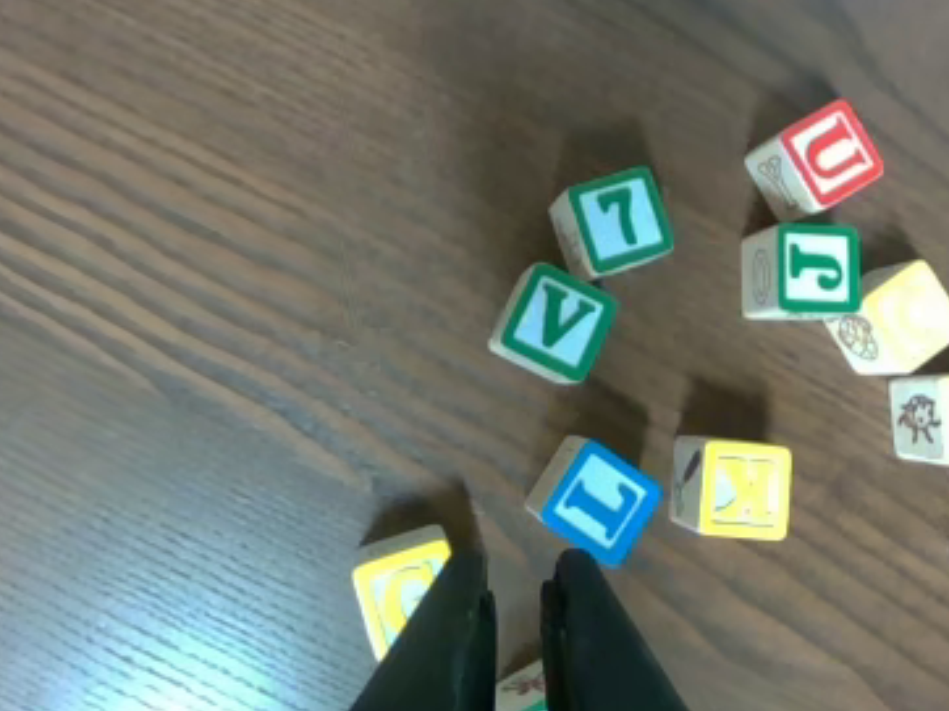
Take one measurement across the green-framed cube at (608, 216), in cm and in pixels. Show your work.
Actual span ≈ 3.1 cm
Edges: (596, 178), (626, 268)
Apparent span = sqrt((626 - 596)^2 + (268 - 178)^2) = 95 px
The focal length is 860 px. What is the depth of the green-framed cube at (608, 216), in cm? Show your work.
Depth = focal length * actual span / apparent span = 860 * 3.1 / 95 = 28.1 cm
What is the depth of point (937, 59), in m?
0.335
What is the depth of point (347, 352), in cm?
29.0
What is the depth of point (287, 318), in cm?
28.8
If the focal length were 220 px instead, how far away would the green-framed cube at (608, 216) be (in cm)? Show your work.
Depth = focal length * actual span / apparent span = 220 * 3.1 / 95 = 7.2 cm
